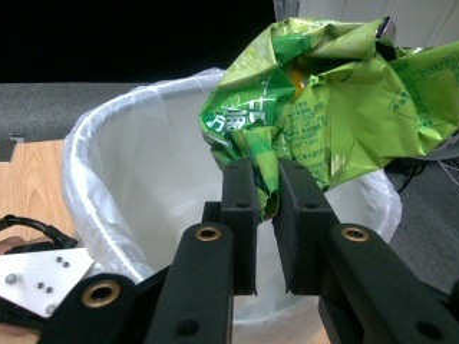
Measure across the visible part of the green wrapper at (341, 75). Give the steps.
Physical size ≈ 6.6 cm
Edge pixels: (320, 20), (378, 169)
Size in pixels = √((378 - 320)² + (169 - 20)²) = 160 px
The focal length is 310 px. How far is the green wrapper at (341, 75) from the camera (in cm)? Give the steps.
Distance = focal length · physical size / size in pixels = 310 · 6.6 / 160 = 12.8 cm
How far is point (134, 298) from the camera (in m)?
0.056
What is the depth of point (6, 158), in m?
0.453
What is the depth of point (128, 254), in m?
0.151
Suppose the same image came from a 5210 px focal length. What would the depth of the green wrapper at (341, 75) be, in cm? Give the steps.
Distance = focal length · physical size / size in pixels = 5210 · 6.6 / 160 = 214.9 cm
